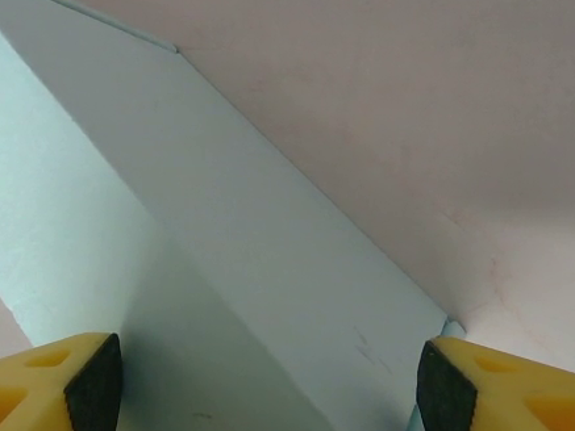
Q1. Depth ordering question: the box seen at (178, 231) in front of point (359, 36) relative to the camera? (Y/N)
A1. Y

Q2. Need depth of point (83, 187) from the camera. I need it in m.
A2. about 0.098 meters

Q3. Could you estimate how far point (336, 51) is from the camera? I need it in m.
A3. about 0.179 meters

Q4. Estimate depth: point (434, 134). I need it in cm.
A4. about 16.9 centimeters

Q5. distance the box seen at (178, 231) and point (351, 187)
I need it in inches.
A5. about 3.8 inches

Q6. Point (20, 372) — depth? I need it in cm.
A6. about 7.5 centimeters

